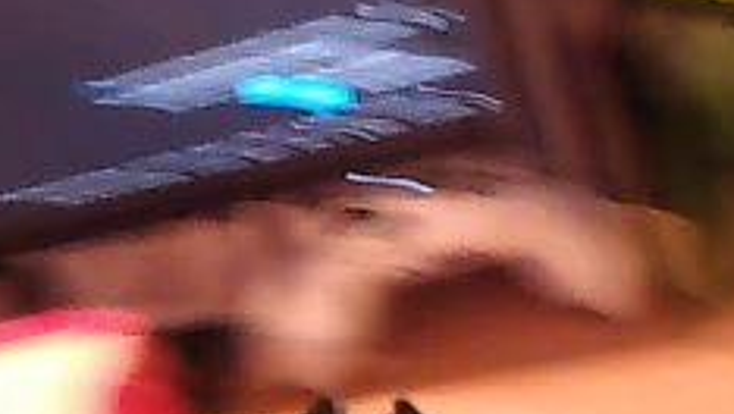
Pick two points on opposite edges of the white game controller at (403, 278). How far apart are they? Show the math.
Real size ≈ 16.6 cm
Edge pixels: (241, 319), (624, 223)
Size in the image = sqrt((624 - 241)^2 + (319 - 223)^2) = 395 px
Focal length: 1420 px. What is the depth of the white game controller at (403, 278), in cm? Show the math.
Depth = focal length * real size / size in the image = 1420 * 16.6 / 395 = 59.7 cm
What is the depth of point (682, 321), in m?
0.549
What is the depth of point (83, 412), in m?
0.464
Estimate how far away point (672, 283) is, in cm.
53.9
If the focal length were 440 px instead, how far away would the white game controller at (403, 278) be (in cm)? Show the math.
Depth = focal length * real size / size in the image = 440 * 16.6 / 395 = 18.5 cm
